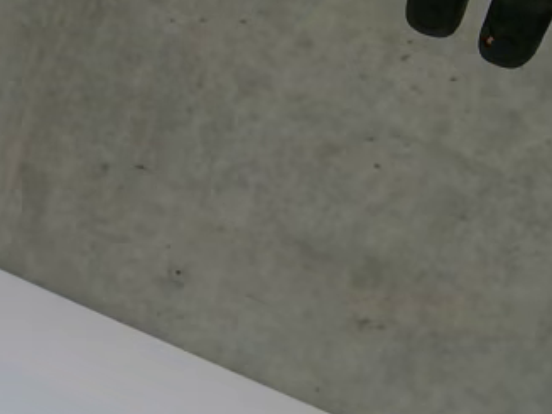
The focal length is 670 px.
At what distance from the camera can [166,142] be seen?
68.1 cm

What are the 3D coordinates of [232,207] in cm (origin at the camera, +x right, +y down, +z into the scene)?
(-4.6, 0.0, 68.7)

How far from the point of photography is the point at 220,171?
68.2 centimetres

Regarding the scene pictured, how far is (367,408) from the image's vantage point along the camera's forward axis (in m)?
0.712

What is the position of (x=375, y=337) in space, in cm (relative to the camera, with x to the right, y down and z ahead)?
(10.3, 13.5, 69.9)

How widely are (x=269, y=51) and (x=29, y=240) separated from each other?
12.91 inches

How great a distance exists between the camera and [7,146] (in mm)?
695

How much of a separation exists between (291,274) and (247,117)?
16.8cm

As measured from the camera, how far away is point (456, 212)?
0.671 m

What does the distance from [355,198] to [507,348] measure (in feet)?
0.718

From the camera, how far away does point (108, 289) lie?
0.714m

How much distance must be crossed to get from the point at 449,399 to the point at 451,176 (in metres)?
0.234

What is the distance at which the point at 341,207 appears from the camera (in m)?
0.679

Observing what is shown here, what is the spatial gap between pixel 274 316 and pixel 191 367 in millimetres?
101

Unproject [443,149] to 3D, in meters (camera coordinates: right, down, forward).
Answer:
(0.162, -0.056, 0.662)

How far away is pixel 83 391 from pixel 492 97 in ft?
1.522

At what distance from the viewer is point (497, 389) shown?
70.0 cm

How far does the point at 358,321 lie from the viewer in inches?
27.47
